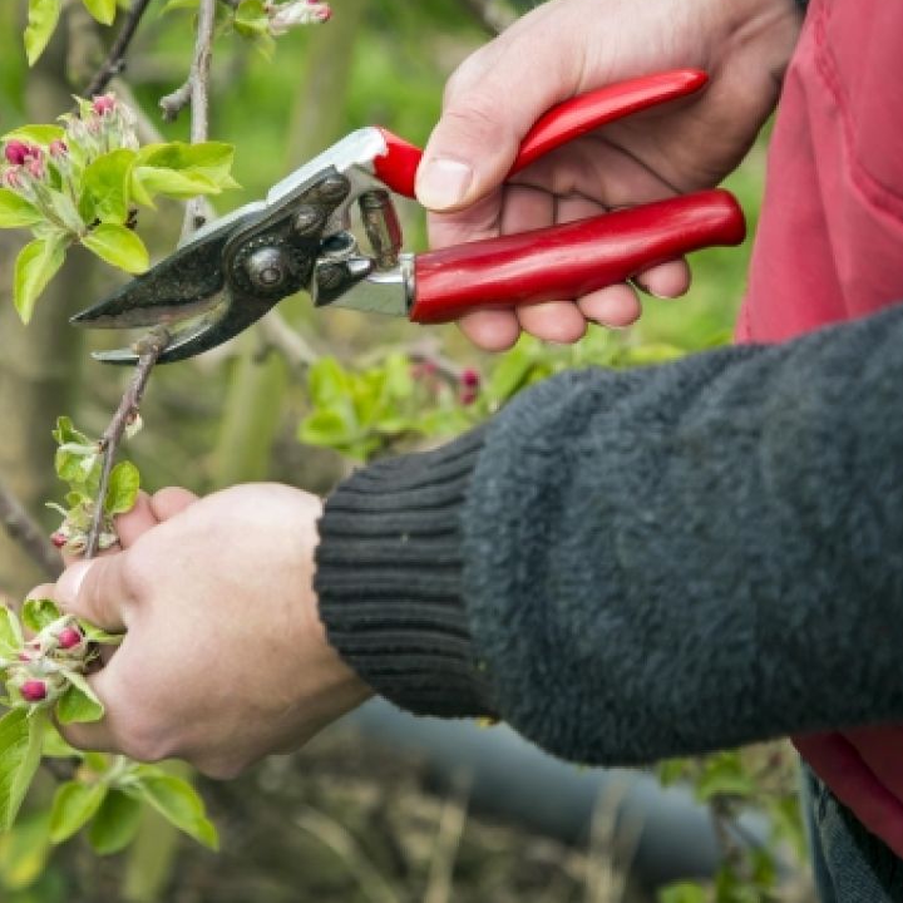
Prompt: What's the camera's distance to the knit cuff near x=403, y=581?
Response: 63.2 centimetres.

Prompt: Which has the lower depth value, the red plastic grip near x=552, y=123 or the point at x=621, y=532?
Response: The point at x=621, y=532.

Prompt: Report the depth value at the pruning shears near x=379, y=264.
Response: 77.7 centimetres.

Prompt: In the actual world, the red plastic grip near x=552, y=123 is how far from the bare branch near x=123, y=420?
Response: 19.0 centimetres.

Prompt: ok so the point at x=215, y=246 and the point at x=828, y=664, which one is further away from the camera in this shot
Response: The point at x=215, y=246.

